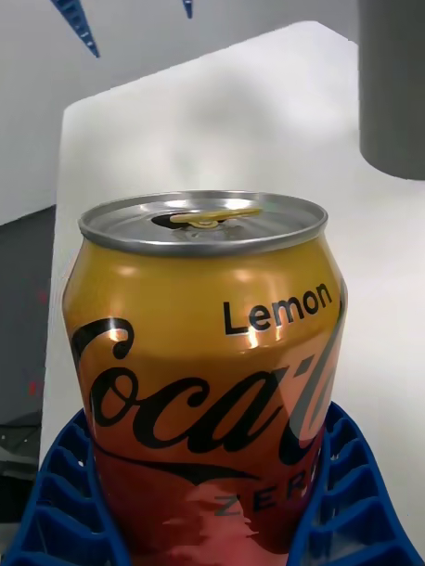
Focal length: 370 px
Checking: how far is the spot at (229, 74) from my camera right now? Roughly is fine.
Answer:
About 74 cm.
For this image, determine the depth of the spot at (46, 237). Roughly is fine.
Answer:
Depth: 195 cm.
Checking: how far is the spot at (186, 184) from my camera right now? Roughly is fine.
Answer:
It's 53 cm away.
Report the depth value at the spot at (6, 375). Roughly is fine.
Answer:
It's about 141 cm away.
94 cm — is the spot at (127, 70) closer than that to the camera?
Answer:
nope
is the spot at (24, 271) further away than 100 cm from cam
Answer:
yep
